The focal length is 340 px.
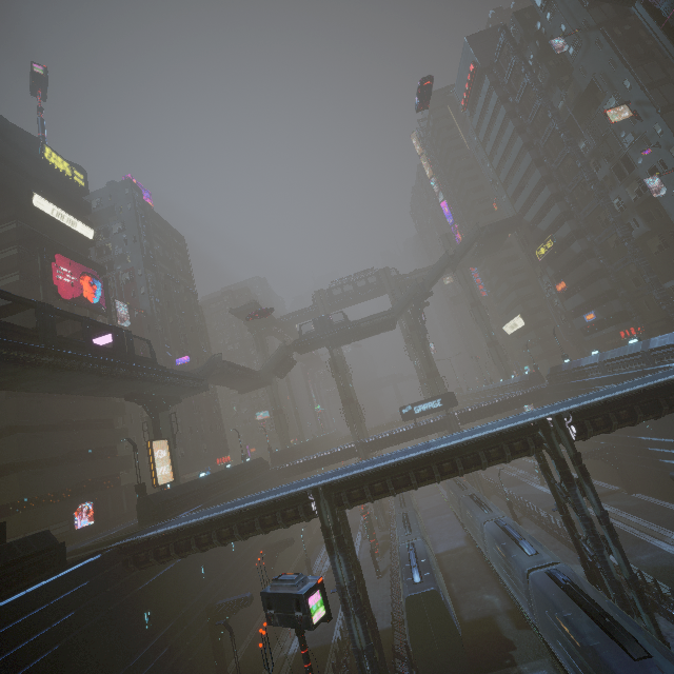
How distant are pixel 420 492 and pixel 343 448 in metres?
26.2

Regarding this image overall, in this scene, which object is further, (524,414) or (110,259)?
(110,259)

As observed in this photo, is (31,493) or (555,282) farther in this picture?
(555,282)

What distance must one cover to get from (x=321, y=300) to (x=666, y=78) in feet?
191

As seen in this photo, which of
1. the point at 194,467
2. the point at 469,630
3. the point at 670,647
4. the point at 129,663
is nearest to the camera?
the point at 670,647

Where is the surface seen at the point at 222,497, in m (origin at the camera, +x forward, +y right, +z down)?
(33.00, -11.19, 15.73)

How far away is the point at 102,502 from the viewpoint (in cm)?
3231

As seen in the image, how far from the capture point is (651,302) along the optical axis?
40188 millimetres

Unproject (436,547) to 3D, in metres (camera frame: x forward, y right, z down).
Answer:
(38.62, 11.41, 24.08)

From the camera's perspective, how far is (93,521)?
30.8m

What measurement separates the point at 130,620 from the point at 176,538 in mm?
5374

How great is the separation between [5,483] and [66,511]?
513 cm

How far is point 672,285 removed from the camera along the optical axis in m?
37.0

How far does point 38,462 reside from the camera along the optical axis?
29.1 meters

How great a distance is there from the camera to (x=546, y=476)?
812 inches

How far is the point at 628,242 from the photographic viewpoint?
3816cm

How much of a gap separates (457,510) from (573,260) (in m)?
37.0

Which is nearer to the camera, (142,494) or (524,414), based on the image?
(524,414)

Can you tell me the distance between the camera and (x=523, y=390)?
161ft

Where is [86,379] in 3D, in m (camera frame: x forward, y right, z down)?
(24.52, -18.20, 3.10)

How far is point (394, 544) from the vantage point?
3828 centimetres

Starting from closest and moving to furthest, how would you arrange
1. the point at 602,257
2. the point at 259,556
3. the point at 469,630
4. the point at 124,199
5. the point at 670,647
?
1. the point at 670,647
2. the point at 469,630
3. the point at 259,556
4. the point at 602,257
5. the point at 124,199

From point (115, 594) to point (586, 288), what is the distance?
190ft
